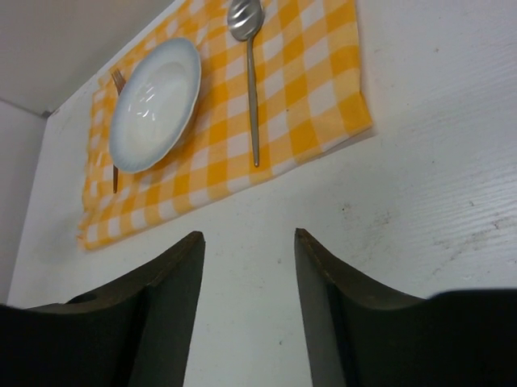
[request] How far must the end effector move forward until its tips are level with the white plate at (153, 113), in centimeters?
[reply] about 28.2 centimetres
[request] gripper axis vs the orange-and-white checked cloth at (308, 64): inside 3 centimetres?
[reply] no
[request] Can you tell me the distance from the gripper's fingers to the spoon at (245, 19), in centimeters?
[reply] about 29.6 centimetres
